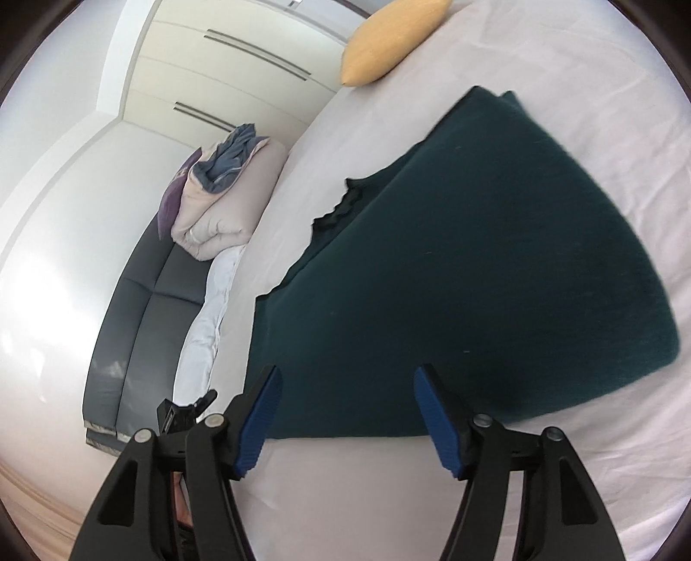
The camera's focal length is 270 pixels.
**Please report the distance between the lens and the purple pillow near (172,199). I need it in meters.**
1.026 m

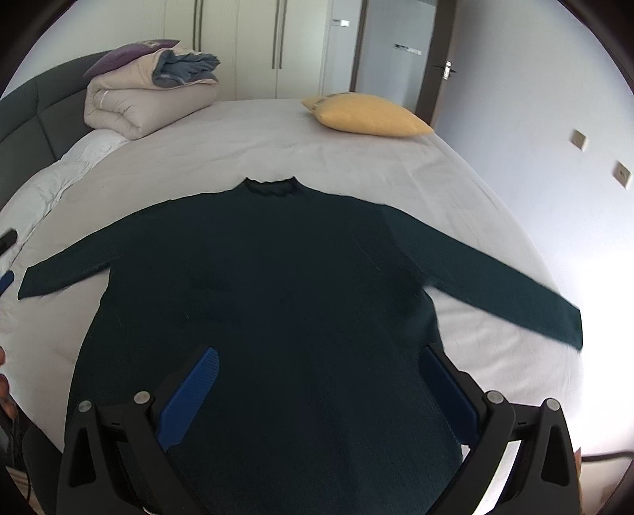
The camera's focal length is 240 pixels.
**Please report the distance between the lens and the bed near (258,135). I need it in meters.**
0.680 m

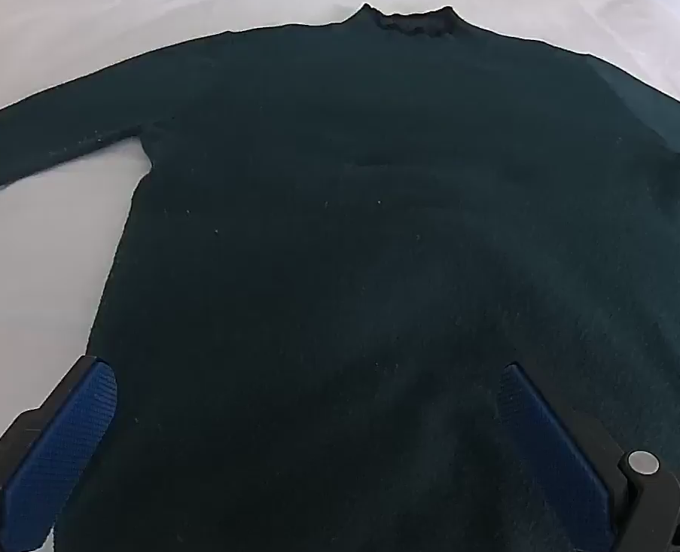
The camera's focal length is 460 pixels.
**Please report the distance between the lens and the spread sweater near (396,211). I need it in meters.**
0.332 m

